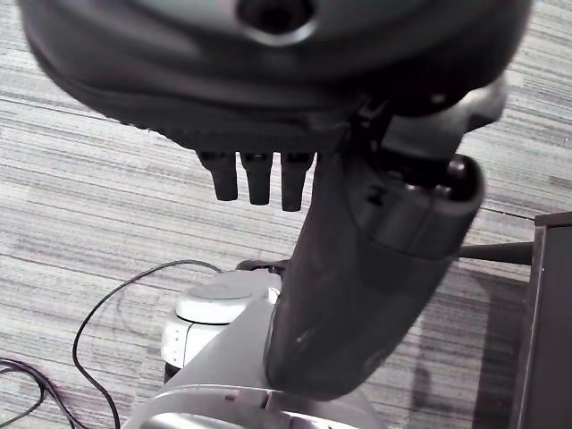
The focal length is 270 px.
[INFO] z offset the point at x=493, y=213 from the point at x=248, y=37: 57.1 centimetres
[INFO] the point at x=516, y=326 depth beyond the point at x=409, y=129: 54.8 centimetres
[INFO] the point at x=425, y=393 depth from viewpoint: 57.4 centimetres
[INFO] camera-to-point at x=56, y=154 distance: 58.6 centimetres
